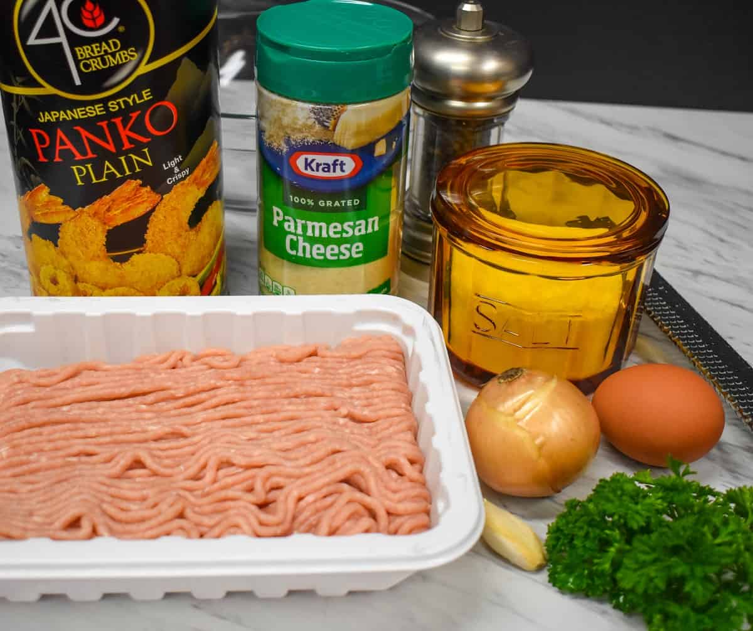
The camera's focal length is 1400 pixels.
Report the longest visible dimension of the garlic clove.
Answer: About 1.4 in.
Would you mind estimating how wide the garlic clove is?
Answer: About 0.7 in.
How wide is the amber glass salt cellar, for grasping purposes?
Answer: About 4.7 in.
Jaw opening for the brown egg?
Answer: About 1.7 in.
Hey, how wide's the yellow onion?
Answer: About 2.2 in.
